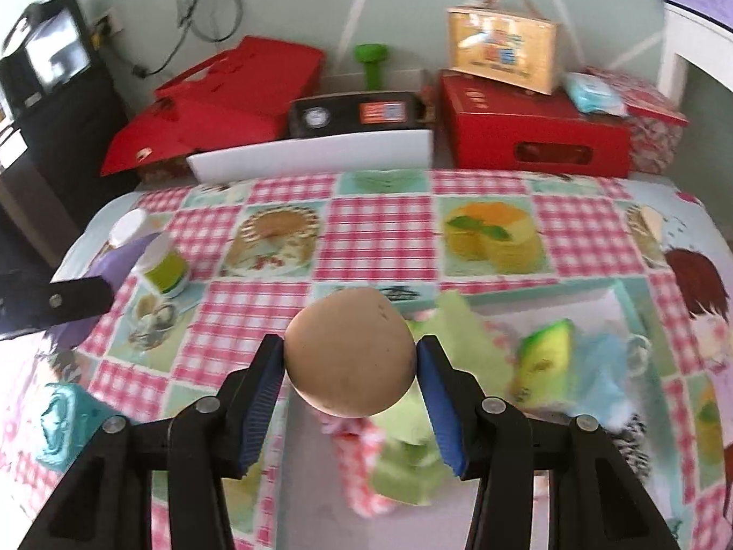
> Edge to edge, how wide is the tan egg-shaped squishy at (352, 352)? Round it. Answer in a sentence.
The span of the tan egg-shaped squishy at (352, 352) from edge to edge is 5cm.
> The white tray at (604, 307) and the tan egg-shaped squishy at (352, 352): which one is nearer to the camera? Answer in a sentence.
Of the white tray at (604, 307) and the tan egg-shaped squishy at (352, 352), the lower depth value goes to the tan egg-shaped squishy.
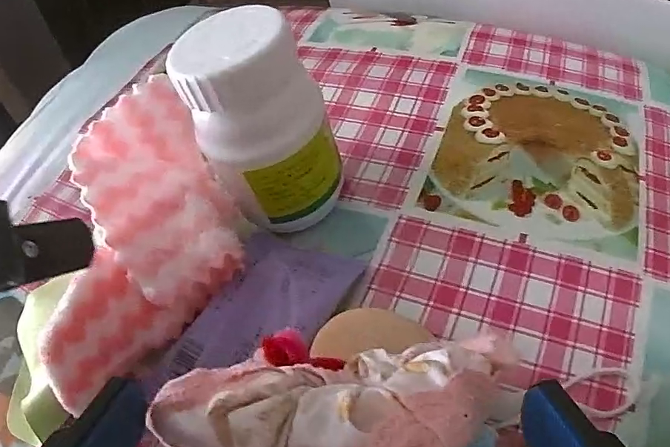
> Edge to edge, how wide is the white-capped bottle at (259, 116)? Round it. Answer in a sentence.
The span of the white-capped bottle at (259, 116) from edge to edge is 6cm.
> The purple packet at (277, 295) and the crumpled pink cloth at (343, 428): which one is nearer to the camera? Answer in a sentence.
Of the purple packet at (277, 295) and the crumpled pink cloth at (343, 428), the lower depth value goes to the crumpled pink cloth.
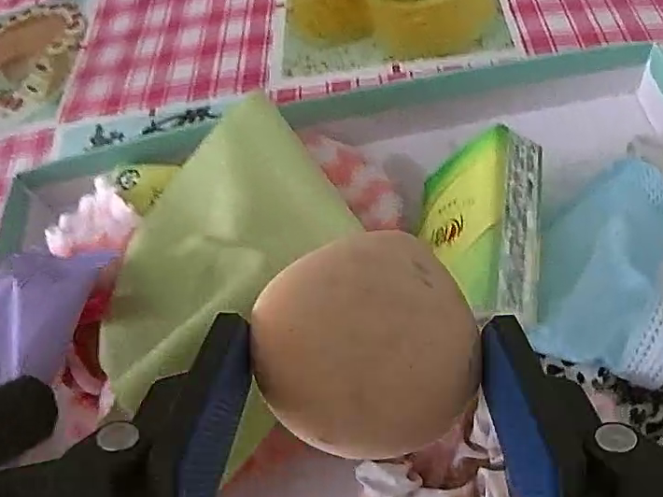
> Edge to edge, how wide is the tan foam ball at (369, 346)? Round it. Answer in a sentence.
The span of the tan foam ball at (369, 346) from edge to edge is 5cm.
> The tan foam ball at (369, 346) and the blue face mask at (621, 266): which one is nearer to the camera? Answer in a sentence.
Of the tan foam ball at (369, 346) and the blue face mask at (621, 266), the lower depth value goes to the tan foam ball.
